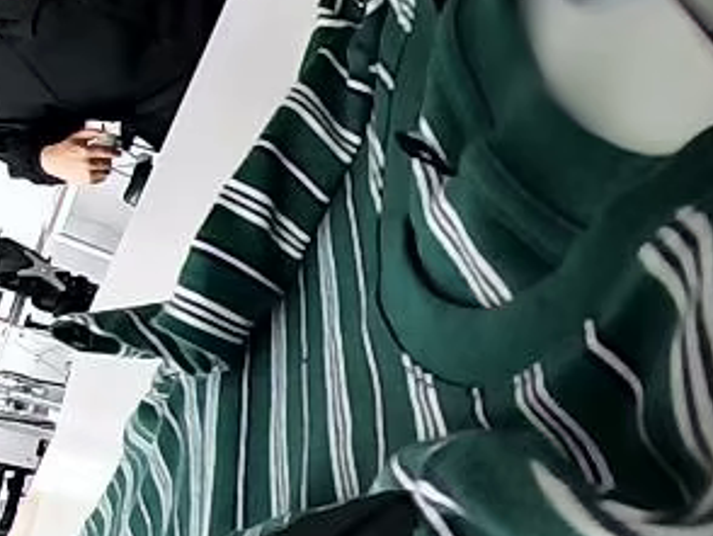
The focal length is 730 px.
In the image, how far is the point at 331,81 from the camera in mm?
296

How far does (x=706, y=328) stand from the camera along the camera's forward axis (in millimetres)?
84

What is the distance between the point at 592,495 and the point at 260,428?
0.169 m

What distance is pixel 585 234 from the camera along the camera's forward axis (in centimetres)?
12.2

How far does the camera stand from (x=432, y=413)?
0.493 feet

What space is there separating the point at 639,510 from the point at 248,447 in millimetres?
178

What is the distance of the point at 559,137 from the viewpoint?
0.474 ft

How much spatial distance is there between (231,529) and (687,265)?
172 millimetres

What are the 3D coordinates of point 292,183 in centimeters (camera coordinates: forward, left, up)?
(28.4, 2.1, 2.8)

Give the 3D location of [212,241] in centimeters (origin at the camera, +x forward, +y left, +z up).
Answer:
(27.6, 4.7, 0.7)

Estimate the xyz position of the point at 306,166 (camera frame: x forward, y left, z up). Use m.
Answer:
(0.286, 0.016, 0.034)

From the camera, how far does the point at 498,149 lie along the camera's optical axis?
158mm

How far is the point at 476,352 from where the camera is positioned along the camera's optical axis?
0.455ft

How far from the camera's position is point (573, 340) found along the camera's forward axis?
0.110 m

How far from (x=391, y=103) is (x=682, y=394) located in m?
0.187

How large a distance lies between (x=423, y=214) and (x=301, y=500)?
3.06 inches

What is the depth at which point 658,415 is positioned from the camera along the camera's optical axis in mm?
85
